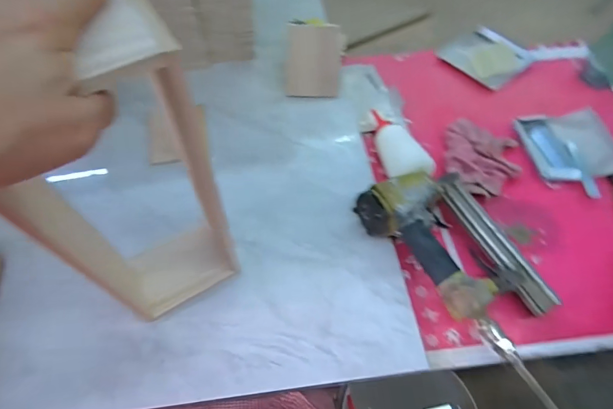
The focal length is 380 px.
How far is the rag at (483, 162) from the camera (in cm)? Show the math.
Edges: (471, 121), (471, 194)
Real size ≈ 11.3 cm
Size in the image = 194 - 121 = 73 px
Depth = focal length · real size / size in the image = 380 · 11.3 / 73 = 58.8 cm
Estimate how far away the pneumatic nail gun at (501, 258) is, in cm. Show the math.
Edges: (418, 172), (536, 315)
Real size ≈ 23.5 cm
Size in the image = √((536 - 418)² + (315 - 172)²) = 185 px
Depth = focal length · real size / size in the image = 380 · 23.5 / 185 = 48.3 cm
